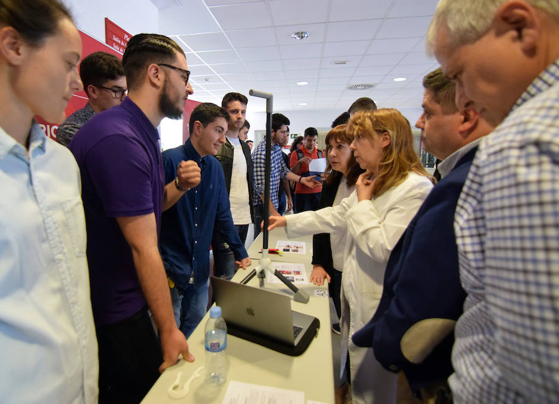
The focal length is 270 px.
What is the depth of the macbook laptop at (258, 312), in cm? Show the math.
Edge pixels: (211, 282), (320, 323)
Actual size ≈ 38.9 cm
Size in the image = √((320 - 211)² + (323 - 282)²) = 116 px
Distance = focal length · actual size / size in the image = 270 · 38.9 / 116 = 90.5 cm
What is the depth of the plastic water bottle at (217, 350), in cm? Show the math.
Edge pixels: (215, 305), (216, 385)
Actual size ≈ 23.4 cm
Size in the image = √((216 - 215)² + (385 - 305)²) = 80 px
Distance = focal length · actual size / size in the image = 270 · 23.4 / 80 = 79.0 cm
